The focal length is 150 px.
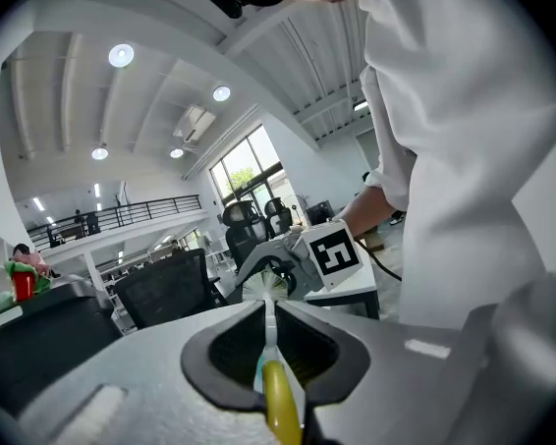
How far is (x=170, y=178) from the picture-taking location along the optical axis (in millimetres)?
5140

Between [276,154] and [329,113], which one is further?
[276,154]

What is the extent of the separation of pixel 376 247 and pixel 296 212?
262.1 centimetres

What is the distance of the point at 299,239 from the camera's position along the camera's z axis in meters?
0.20

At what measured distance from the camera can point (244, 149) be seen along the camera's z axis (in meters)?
5.14

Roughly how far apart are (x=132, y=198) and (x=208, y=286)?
5.66 meters

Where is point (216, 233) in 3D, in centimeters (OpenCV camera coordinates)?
(-268.8, 46.7, 615.4)

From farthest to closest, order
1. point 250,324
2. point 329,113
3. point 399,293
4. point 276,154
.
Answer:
1. point 276,154
2. point 329,113
3. point 399,293
4. point 250,324

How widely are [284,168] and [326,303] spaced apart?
14.042 ft

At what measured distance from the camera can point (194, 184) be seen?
6149 millimetres

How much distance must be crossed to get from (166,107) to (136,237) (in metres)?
4.24

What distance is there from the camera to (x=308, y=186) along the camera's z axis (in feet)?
14.19

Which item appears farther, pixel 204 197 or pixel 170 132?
pixel 204 197

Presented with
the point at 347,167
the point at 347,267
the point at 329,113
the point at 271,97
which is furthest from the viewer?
the point at 347,167

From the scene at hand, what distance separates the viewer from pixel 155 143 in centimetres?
401.3

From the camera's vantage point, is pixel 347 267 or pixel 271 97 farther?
pixel 271 97

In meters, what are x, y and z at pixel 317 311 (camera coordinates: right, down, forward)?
(0.025, 0.055, 0.082)

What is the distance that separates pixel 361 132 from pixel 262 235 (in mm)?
4297

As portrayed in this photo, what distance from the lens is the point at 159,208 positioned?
4618mm

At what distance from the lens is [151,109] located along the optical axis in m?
2.81

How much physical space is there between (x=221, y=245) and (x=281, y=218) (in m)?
2.04

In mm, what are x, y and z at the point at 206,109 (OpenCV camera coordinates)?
(-2192, -3632, 3758)

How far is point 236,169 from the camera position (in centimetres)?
546.4
